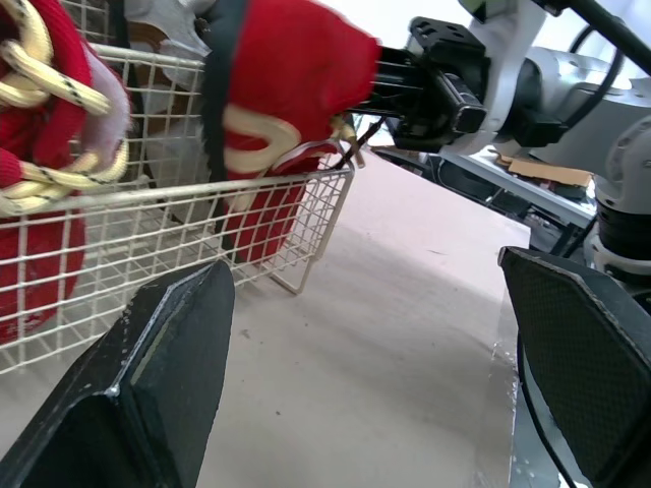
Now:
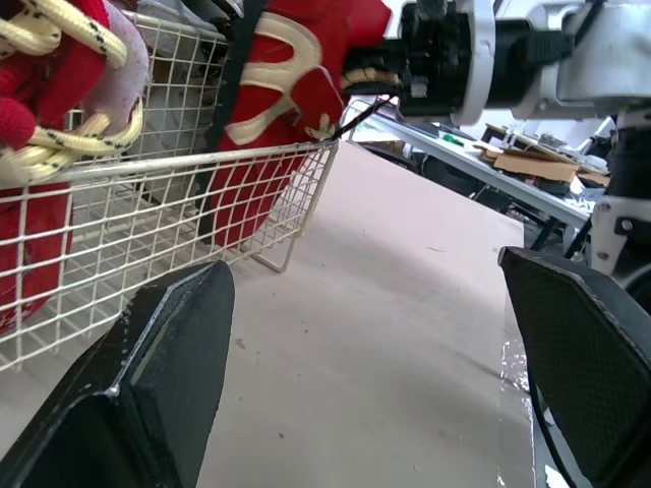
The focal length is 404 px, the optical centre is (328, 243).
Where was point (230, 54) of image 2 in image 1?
moved
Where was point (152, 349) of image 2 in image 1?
on the gripper
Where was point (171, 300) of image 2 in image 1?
on the gripper
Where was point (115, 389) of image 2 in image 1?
on the gripper
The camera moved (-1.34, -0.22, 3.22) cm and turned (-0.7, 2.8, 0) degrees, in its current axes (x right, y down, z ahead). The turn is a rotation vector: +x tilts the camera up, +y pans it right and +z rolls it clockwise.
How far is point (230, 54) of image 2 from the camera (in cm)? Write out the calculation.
Same point in image 1: it moved, so can't triangulate
Depth ≈ 20.3 cm
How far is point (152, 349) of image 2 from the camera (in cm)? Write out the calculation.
Same point in image 1: it moves with the camera, so can't triangulate
Depth ≈ 6.1 cm
